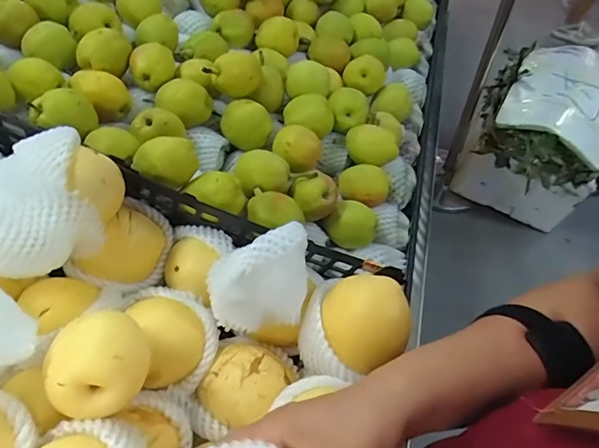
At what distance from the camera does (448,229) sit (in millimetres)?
1796

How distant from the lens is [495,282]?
1.879 metres

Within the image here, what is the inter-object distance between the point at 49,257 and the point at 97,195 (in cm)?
6.6

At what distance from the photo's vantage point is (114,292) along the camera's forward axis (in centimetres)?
43.1

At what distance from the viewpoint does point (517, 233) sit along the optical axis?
5.690ft

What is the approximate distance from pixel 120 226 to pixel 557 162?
4.675 ft

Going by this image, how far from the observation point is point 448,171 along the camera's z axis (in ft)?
5.751

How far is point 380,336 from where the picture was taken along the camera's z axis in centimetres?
40.7

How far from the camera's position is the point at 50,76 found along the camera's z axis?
48.5 centimetres

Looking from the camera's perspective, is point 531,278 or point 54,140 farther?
point 531,278

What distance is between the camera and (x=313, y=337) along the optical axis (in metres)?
0.412

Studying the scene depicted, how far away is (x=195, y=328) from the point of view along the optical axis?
413mm

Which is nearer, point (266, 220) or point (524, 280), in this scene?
point (266, 220)

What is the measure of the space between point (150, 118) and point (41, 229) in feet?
0.669

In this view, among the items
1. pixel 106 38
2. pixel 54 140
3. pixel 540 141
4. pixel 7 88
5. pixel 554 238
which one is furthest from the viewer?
pixel 554 238

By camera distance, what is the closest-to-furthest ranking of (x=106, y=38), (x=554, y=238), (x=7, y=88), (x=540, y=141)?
(x=7, y=88) < (x=106, y=38) < (x=540, y=141) < (x=554, y=238)

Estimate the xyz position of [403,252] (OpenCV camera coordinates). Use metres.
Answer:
(0.134, 0.037, 0.589)

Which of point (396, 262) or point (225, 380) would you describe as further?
point (396, 262)

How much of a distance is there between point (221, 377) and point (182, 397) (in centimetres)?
4.0

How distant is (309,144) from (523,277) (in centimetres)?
157.7

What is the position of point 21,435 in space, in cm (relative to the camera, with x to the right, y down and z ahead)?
(-19.5, 14.9, 30.1)

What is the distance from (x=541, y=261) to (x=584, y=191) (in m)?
0.382

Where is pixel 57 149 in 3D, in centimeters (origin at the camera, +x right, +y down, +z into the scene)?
(-20.7, -6.3, 36.8)
